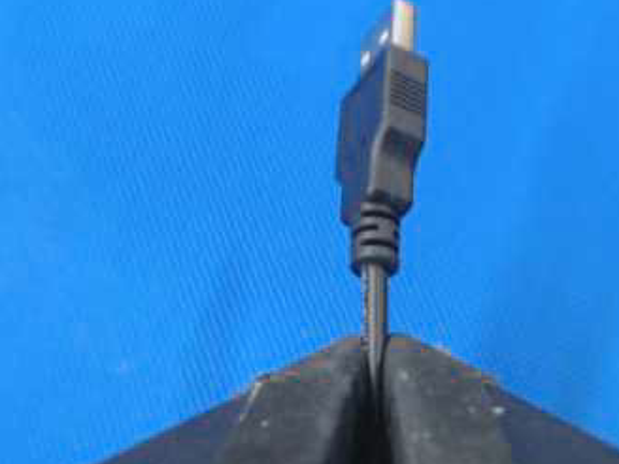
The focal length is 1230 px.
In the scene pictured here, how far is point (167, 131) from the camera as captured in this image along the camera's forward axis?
245mm

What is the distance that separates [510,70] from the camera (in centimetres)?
25.5

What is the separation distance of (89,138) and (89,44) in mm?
24

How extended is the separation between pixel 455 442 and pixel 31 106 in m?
0.160

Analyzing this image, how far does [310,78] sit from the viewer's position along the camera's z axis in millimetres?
253

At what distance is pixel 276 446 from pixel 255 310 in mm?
112

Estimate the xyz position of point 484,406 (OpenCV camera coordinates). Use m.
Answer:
(0.017, 0.017, 0.118)

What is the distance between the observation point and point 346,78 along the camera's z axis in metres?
0.253

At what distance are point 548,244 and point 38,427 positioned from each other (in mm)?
99

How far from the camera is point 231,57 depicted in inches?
10.06

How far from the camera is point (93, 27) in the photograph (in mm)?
260

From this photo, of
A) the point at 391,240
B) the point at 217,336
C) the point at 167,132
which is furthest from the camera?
the point at 167,132

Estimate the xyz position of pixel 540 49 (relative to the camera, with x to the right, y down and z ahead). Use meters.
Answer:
(0.049, -0.038, 0.258)

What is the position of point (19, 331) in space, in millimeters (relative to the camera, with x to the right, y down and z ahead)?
(-51, 18, 221)

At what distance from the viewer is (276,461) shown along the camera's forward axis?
0.355 feet

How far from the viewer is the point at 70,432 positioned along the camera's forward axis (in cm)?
21.1

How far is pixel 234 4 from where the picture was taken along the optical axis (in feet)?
0.864

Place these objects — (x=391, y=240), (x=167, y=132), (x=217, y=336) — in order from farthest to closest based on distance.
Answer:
(x=167, y=132)
(x=217, y=336)
(x=391, y=240)

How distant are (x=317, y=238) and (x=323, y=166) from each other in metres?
0.017

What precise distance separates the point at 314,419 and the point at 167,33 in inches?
6.04

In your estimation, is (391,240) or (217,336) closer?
(391,240)

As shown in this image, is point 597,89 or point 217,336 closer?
point 217,336
